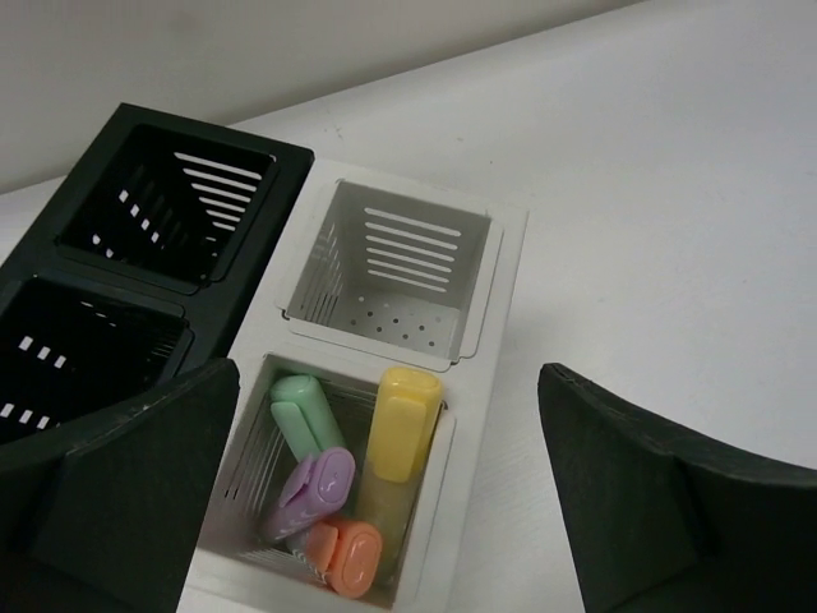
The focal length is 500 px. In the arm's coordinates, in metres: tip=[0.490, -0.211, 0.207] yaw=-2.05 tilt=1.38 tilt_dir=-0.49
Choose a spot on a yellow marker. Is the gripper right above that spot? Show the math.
Yellow marker: at (410, 395)
Spot straight below the gripper: (382, 413)
Offset right in the picture: about 0.009 m
Offset up in the picture: about 0.006 m
Picture right, in the arm's axes = (cos(yaw), sin(yaw)) = (cos(-2.05), sin(-2.05)) = (-0.461, -0.887)
Picture up, in the arm's axes = (-sin(yaw), cos(yaw)) = (0.887, -0.461)
Move = offset right * picture right + offset up * picture up = 0.009 * (-0.461, -0.887) + 0.006 * (0.887, -0.461) = (0.001, -0.011) m
Target = tip + move = (0.490, -0.211) + (0.001, -0.011) = (0.491, -0.222) m
Length of the move = sqrt(0.001^2 + (-0.011)^2) = 0.011 m
Lined up (within 0.02 m)? 0.011 < 0.02, so yes
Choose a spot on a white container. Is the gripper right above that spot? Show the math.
White container: at (336, 275)
Spot straight below the gripper: (382, 413)
Offset right in the picture: about -0.028 m
Offset up in the picture: about 0.095 m
Picture right, in the arm's axes = (cos(yaw), sin(yaw)) = (cos(-2.05), sin(-2.05)) = (-0.461, -0.887)
Picture up, in the arm's axes = (-sin(yaw), cos(yaw)) = (0.887, -0.461)
Move = offset right * picture right + offset up * picture up = -0.028 * (-0.461, -0.887) + 0.095 * (0.887, -0.461) = (0.097, -0.019) m
Target = tip + move = (0.490, -0.211) + (0.097, -0.019) = (0.587, -0.230) m
Length of the move = sqrt(0.097^2 + (-0.019)^2) = 0.099 m
Lined up (within 0.02 m)? 0.099 >= 0.02, so no
